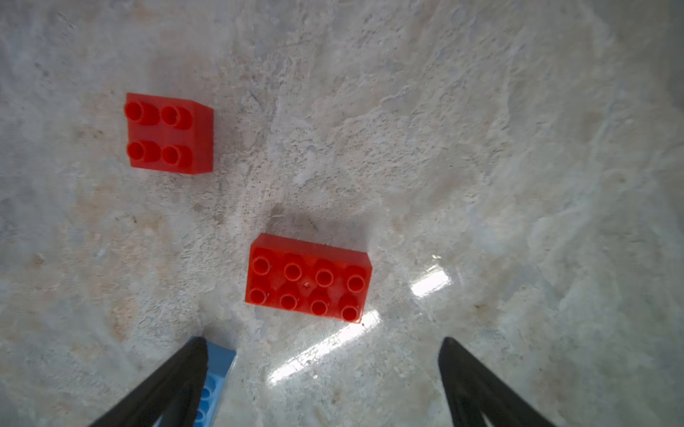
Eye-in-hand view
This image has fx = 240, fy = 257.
<question>When the square red lego brick at pixel (169, 123) is moved to the longer red block at pixel (307, 278), does it go right or left in the photo?</question>
<answer>Right.</answer>
<question>In the image, going from the square red lego brick at pixel (169, 123) to the longer red block at pixel (307, 278), is the direction up or down?</question>
<answer>Down.</answer>
